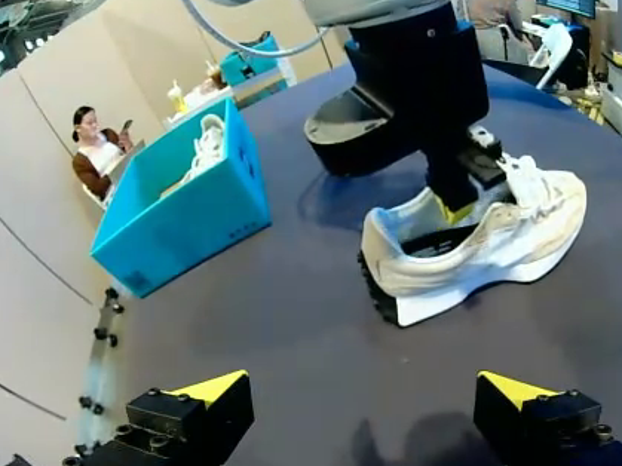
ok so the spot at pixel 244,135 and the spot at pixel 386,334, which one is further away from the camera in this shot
Farther: the spot at pixel 244,135
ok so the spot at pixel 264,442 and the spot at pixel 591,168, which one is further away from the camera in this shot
Farther: the spot at pixel 591,168
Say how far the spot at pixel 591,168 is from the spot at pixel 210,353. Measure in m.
Approximately 0.628 meters.
